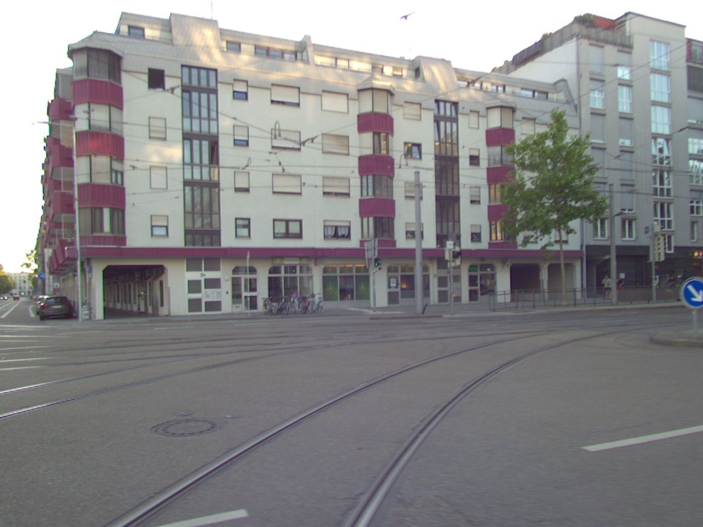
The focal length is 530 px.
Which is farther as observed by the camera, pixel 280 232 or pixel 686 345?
pixel 280 232

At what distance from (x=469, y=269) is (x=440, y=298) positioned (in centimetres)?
311

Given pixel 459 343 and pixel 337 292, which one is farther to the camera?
pixel 337 292

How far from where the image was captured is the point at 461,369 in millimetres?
8831

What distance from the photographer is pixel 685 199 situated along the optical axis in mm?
49753

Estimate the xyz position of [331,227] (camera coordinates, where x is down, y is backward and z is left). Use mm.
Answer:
(-2315, -34896, 1388)

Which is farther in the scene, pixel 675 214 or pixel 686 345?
pixel 675 214

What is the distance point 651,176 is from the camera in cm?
4785

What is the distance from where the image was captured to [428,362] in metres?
9.78

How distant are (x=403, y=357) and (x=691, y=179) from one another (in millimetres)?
50602

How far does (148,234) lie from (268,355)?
21327 millimetres

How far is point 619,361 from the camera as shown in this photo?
29.9 feet

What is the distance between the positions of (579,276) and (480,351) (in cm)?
3601

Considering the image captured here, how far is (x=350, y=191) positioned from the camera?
35364mm

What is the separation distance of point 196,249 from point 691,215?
1756 inches

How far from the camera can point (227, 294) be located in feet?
104

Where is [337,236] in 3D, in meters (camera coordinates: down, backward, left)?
(-1.71, -35.03, 0.93)

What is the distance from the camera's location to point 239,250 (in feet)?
101

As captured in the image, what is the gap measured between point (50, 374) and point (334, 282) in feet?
84.9

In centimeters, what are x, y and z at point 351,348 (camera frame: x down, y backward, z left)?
(188, -1192, 2)

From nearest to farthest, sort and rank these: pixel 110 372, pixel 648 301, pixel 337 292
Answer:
1. pixel 110 372
2. pixel 648 301
3. pixel 337 292

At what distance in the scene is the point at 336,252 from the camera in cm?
3341

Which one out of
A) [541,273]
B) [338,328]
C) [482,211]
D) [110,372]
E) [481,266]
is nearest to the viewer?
[110,372]
